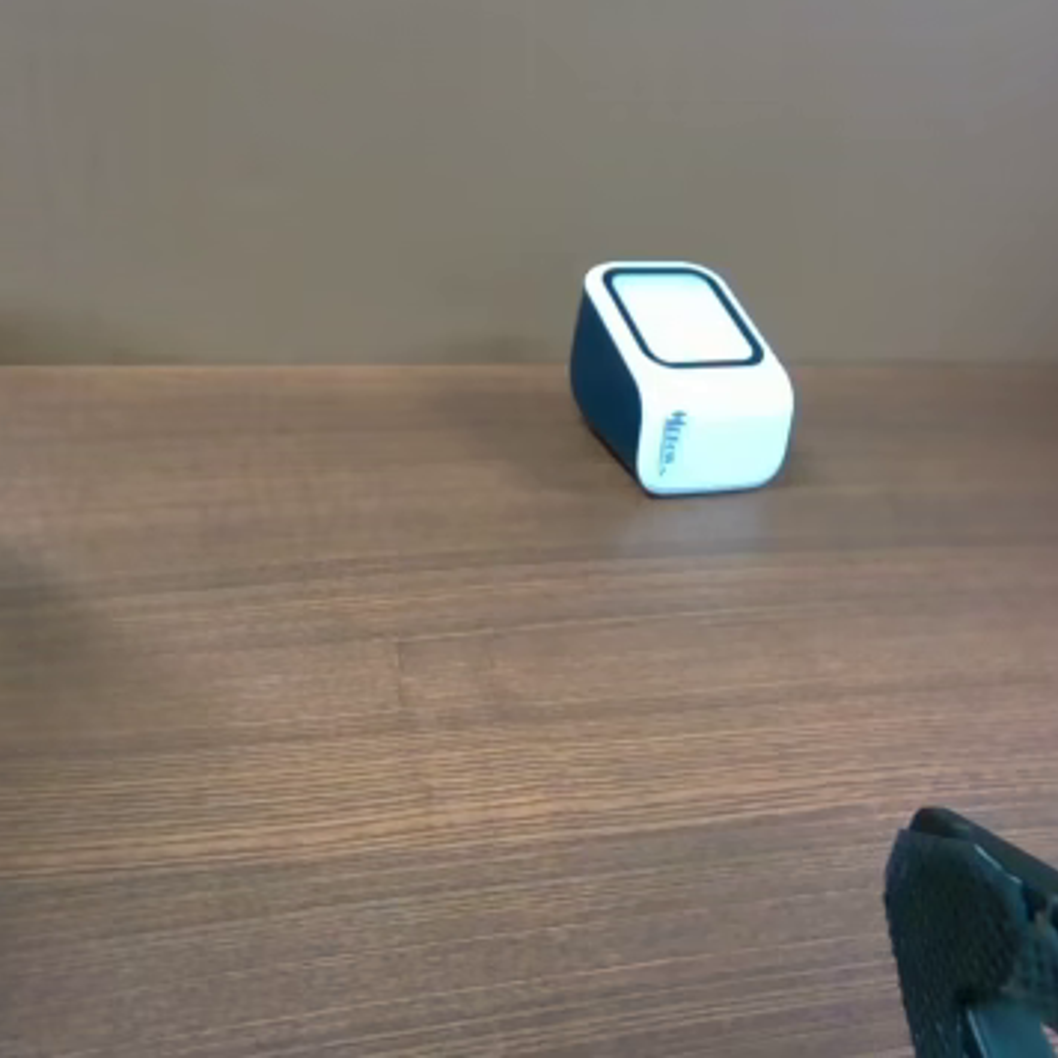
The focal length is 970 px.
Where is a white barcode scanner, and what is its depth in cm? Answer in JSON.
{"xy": [679, 378], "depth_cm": 47.9}
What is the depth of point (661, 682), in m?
0.375
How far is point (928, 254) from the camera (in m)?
0.651
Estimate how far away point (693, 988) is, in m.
0.266
